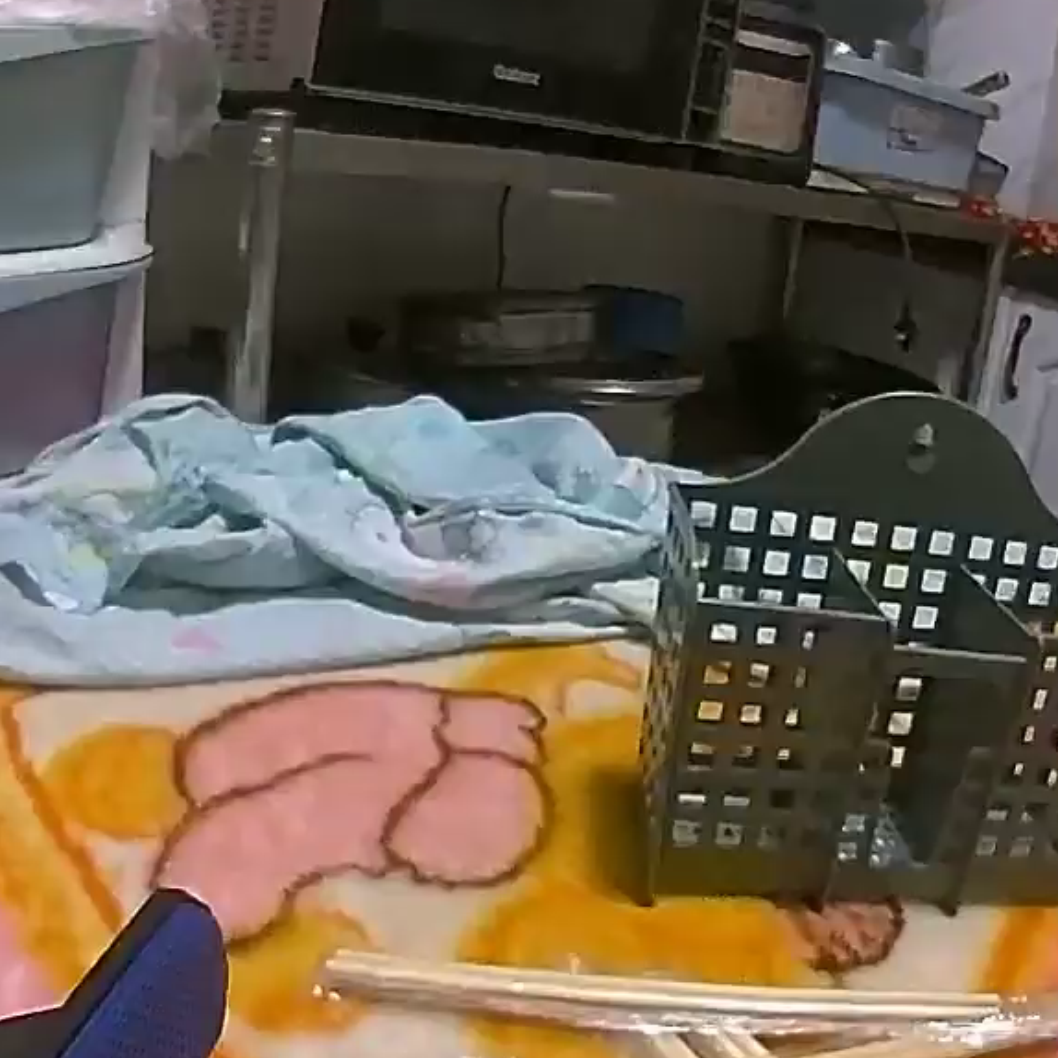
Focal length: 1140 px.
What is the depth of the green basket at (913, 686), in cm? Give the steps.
True span ≈ 17.6 cm
Opposite edges: (916, 901), (931, 394)
Apparent span = √((931 − 916)² + (901 − 394)²) = 507 px
Depth = focal length × true span / apparent span = 1140 × 17.6 / 507 = 39.6 cm
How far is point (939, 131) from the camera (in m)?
1.42
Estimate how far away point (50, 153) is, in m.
0.62
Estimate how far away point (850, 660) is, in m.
0.34
